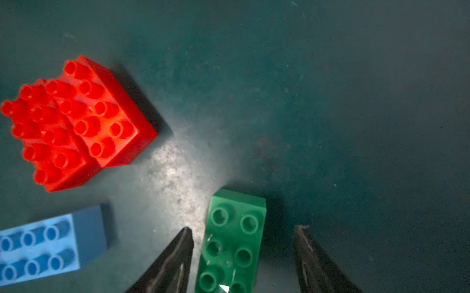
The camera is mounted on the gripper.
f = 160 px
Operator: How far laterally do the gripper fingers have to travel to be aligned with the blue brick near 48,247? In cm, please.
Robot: 12.2 centimetres to the left.
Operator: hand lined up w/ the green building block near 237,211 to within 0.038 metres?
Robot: Yes.
